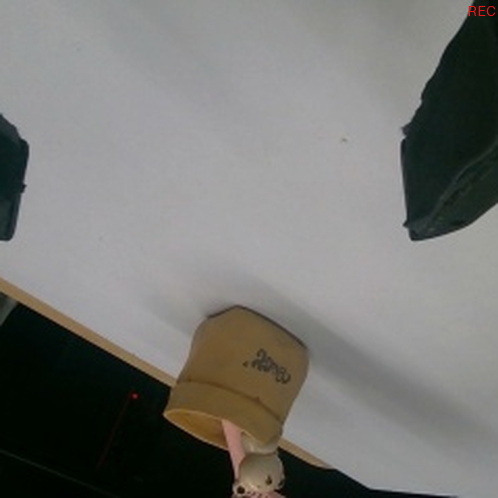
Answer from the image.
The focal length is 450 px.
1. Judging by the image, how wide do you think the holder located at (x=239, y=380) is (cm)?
Just about 7.5 centimetres.
